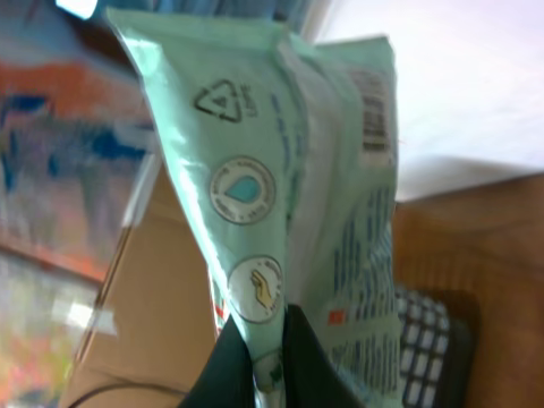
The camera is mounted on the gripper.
Checking: how far is the surface at (416, 181) from the surface at (58, 287)? Use cm.
Answer:
About 82.3 cm.
how far the surface at (76, 283) from the surface at (52, 75)
Use cm.
Answer:
About 51.0 cm.
Report the depth value at the surface at (48, 113). Use cm.
Answer:
About 86.4 cm.
The surface at (153, 146) is how far from the camera? Use cm.
Answer:
About 88.7 cm.
